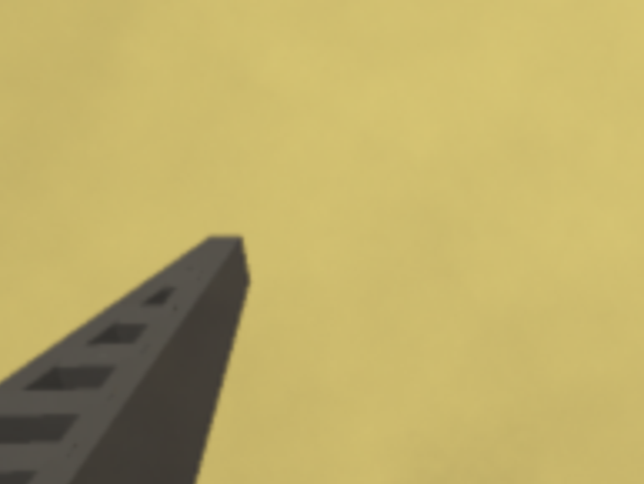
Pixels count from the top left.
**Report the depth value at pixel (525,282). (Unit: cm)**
That's 33.1 centimetres.

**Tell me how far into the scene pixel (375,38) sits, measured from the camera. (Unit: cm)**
Somewhere near 36.6 centimetres.

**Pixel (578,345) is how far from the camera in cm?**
About 32.2 centimetres from the camera.

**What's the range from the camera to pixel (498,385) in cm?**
Around 32.7 centimetres.

